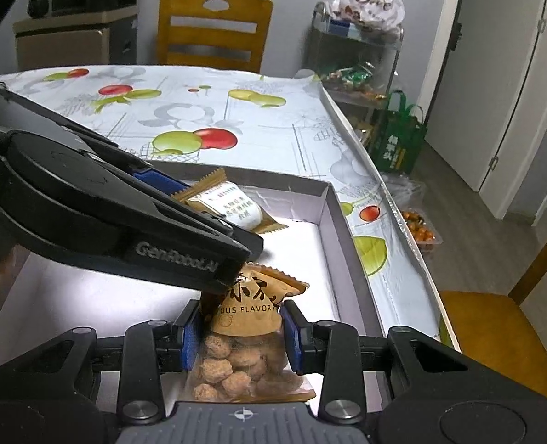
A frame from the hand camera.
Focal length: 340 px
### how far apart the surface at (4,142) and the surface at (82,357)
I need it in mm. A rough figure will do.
~56mm

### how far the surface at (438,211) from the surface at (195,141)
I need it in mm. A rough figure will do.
~1813mm

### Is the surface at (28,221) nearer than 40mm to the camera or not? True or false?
false

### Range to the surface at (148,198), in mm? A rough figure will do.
~97mm

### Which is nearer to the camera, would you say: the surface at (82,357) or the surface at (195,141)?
the surface at (82,357)

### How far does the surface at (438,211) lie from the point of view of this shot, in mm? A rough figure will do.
~1839mm

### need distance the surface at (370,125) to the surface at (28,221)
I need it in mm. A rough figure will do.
~1508mm

